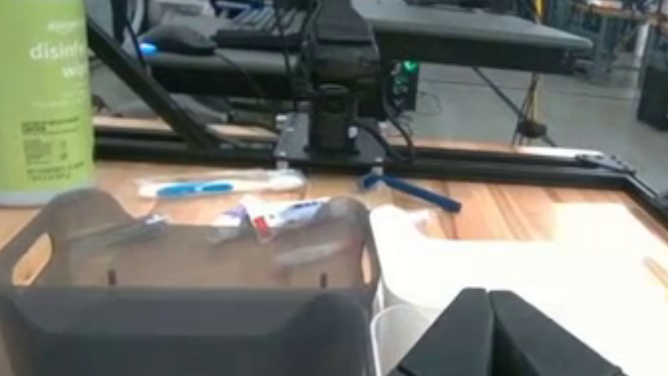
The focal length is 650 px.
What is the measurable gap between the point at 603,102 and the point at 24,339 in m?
5.178

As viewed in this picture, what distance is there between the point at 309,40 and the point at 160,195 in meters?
0.233

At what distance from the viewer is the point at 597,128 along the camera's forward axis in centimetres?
402.7

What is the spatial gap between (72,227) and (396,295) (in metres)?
0.238

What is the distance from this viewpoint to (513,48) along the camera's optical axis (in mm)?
1141

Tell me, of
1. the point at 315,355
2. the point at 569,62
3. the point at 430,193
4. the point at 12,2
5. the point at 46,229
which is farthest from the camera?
the point at 569,62

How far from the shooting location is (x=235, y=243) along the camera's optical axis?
474 millimetres

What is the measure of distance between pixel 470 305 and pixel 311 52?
0.651 meters

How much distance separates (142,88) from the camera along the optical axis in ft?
2.440

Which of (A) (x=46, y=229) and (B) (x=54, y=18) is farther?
(B) (x=54, y=18)

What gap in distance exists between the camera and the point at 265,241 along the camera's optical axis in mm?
476

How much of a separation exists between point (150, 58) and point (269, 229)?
2.059 feet

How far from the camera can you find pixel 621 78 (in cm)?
497.7

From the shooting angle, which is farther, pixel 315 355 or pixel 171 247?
pixel 171 247

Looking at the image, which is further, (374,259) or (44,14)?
(44,14)

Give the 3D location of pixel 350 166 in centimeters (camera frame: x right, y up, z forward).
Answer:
(2.3, 2.5, 75.1)

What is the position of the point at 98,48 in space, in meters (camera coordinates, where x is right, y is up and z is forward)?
(-0.241, 0.145, 0.718)

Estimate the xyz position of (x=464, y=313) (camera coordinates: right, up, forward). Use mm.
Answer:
(19, -18, 89)

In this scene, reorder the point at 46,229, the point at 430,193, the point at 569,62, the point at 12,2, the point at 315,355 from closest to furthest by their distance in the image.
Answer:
1. the point at 315,355
2. the point at 46,229
3. the point at 12,2
4. the point at 430,193
5. the point at 569,62

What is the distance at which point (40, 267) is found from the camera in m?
0.408

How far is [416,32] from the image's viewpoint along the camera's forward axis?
3.704ft

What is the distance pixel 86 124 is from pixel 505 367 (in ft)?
1.992

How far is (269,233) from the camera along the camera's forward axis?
1.563ft
